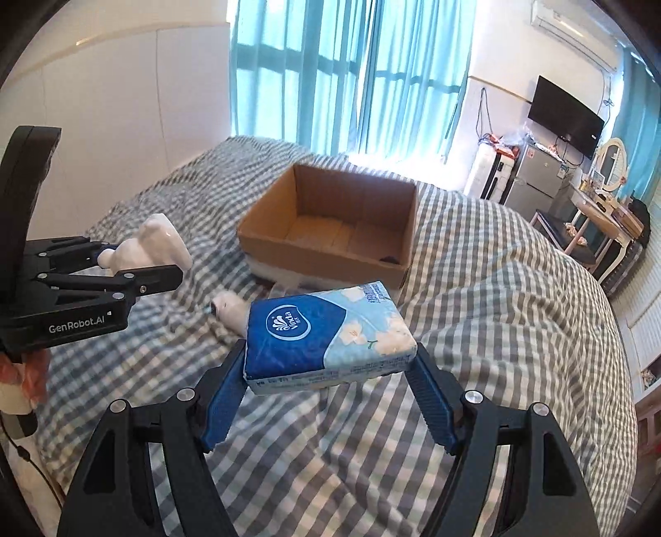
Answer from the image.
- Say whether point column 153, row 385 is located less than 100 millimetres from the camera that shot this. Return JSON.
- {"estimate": false}
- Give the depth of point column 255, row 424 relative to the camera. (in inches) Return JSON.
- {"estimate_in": 6.6}
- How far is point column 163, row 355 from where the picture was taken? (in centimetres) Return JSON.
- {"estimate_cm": 22.3}
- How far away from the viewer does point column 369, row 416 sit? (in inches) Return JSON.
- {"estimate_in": 7.2}
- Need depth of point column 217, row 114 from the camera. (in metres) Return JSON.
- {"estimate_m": 0.792}
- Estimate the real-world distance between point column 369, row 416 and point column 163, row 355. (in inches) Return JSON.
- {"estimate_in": 8.5}
